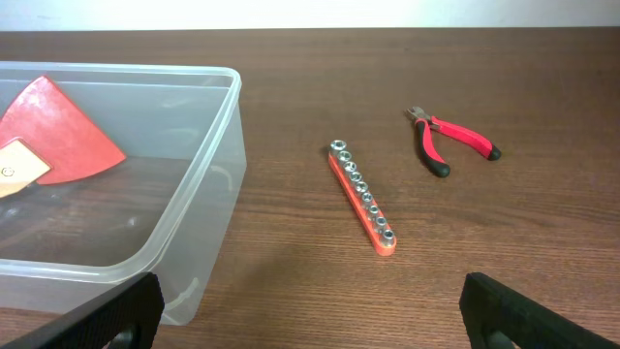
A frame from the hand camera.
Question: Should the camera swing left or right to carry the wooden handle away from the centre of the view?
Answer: Right

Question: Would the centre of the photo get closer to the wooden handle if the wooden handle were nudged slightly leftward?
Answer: No

